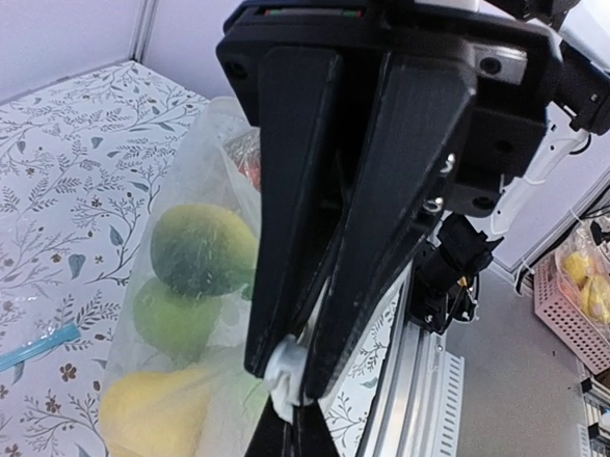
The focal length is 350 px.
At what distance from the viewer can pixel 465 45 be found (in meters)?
0.072

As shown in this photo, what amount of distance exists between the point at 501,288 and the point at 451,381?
1.020 feet

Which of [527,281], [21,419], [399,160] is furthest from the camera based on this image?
[527,281]

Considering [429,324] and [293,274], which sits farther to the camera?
[429,324]

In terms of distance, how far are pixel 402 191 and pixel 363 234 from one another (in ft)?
0.038

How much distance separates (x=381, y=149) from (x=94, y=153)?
1.636ft

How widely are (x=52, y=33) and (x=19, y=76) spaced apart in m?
0.099

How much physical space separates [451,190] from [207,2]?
28.50 inches

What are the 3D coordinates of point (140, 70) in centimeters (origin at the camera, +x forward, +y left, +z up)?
(65.8, 35.5, 34.3)

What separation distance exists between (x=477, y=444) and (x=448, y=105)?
476mm

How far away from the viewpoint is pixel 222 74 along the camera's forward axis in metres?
0.689

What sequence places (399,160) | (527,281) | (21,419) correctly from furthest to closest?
1. (527,281)
2. (21,419)
3. (399,160)

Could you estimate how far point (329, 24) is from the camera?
8.2 centimetres

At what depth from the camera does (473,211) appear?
0.117 metres

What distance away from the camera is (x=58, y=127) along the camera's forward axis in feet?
1.448

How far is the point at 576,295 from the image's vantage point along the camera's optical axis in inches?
22.26

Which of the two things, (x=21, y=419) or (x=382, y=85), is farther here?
(x=21, y=419)

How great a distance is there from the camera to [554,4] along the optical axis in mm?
124

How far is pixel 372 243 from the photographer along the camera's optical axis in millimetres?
69

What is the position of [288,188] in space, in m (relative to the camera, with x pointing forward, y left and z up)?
(0.076, 0.004, 0.009)

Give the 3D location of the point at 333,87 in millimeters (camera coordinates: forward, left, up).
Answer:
(77, -7, 32)

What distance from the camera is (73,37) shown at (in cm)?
51.2

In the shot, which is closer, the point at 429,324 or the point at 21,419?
the point at 21,419
